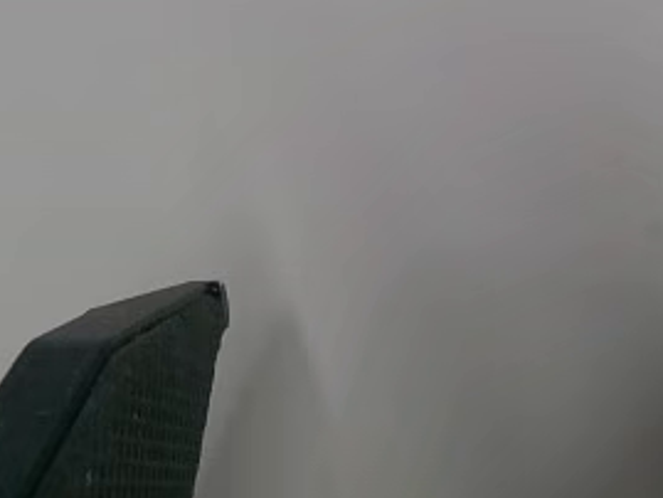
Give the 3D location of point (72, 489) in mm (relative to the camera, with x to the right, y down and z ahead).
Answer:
(-17, 16, 68)

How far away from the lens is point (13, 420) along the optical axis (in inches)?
2.73

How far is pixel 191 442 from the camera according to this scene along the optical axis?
9.0cm

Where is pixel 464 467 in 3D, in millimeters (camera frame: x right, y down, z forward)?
(14, 23, 103)

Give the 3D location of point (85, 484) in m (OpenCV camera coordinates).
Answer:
(-0.017, 0.016, 0.070)

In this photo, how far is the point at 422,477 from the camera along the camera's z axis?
0.103m

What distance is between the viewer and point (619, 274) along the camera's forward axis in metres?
0.111

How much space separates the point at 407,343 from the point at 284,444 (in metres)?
0.018

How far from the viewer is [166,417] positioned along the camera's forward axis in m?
0.086

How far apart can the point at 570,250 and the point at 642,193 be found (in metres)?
0.012

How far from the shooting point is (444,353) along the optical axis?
0.361ft

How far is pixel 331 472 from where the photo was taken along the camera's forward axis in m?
0.105

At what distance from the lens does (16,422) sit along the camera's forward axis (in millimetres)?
69

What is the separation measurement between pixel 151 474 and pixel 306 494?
1.00 inches

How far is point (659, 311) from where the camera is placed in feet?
0.353
